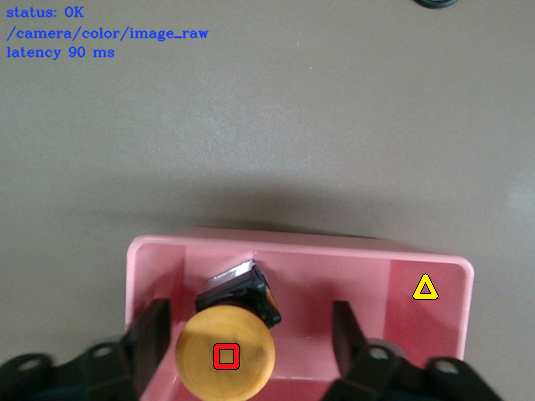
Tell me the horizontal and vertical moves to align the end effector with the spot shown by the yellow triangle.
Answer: Right by 8.9 cm; up by 0.7 cm
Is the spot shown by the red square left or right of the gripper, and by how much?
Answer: Left by 0.9 cm
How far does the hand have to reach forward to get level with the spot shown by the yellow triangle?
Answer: Approximately 1.5 cm
